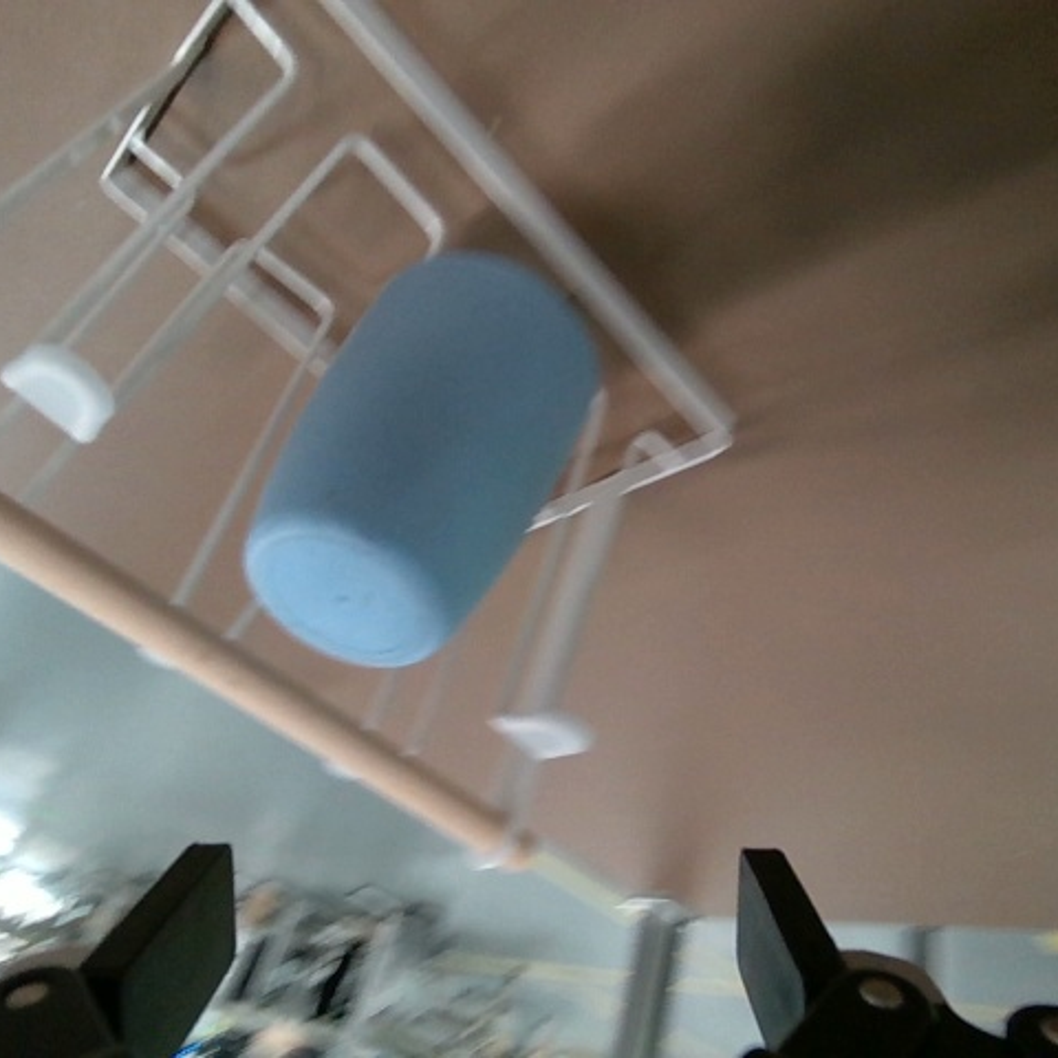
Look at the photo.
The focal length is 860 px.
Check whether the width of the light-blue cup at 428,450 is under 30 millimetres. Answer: Nope.
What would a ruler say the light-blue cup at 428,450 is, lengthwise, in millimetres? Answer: Approximately 129 millimetres.
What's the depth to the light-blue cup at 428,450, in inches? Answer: The depth is 8.5 inches.
